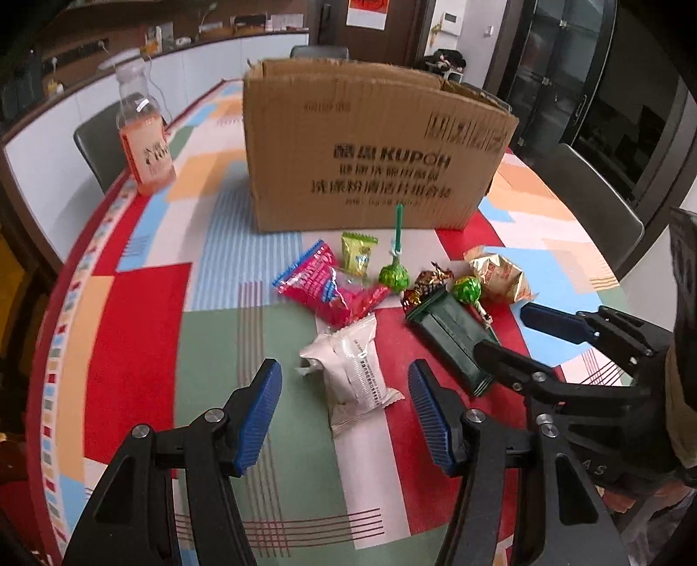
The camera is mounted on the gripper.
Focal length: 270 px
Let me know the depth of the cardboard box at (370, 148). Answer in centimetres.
Approximately 18.5 centimetres
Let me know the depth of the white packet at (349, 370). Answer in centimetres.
Approximately 14.6 centimetres
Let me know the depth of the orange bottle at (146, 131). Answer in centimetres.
Approximately 21.3 centimetres
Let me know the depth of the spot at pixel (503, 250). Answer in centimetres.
Approximately 28.2 centimetres
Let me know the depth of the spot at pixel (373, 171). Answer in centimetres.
Approximately 20.5 centimetres
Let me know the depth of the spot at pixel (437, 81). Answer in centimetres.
Approximately 24.1 centimetres
